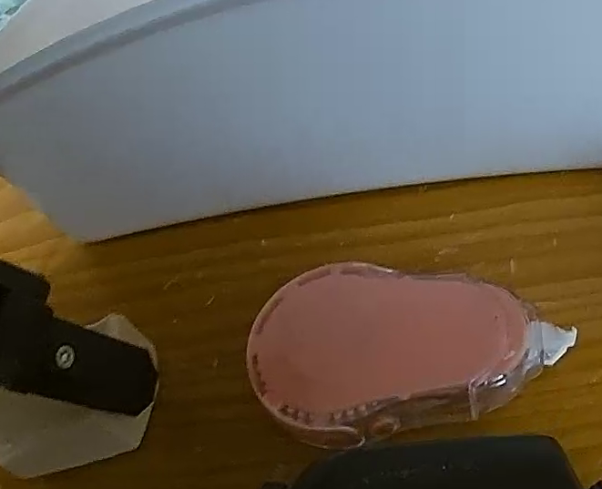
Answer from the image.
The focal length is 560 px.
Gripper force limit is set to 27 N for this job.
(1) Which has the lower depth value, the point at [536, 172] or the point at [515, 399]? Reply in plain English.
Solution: The point at [515, 399], it seems.
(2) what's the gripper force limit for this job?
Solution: 27 N
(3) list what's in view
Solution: A correction tape dispenser, a pale grey plastic container and some black gripper parts over a wooden surface.
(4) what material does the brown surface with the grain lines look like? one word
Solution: Wood
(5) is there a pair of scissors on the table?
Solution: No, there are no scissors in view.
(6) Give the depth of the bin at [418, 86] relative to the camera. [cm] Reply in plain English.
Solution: Estimated at 14.7 cm.
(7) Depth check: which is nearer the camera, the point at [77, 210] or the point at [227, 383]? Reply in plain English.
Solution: Pretty sure it's the point at [227, 383].
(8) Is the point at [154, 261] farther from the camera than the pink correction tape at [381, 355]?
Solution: Yes.
